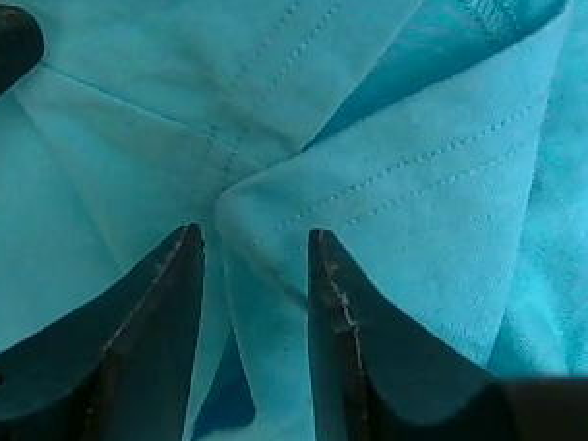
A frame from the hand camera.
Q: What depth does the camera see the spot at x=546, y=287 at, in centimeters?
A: 16.6cm.
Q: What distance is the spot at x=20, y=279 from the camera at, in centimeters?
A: 18.0cm.
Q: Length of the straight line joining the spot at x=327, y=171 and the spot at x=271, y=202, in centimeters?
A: 1.3cm.
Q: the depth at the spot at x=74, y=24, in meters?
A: 0.153m.
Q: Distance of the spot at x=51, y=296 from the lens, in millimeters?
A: 181mm.
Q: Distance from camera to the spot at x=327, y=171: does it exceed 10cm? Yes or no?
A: Yes.
